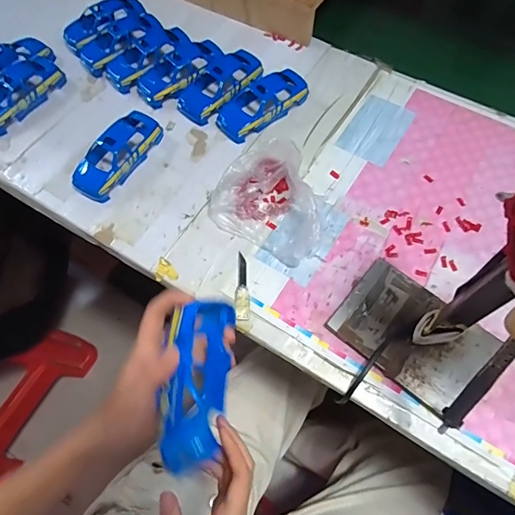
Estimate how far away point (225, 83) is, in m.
0.513
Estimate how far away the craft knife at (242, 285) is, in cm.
41.9
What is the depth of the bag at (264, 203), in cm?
43.4
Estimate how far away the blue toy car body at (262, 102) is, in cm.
51.3
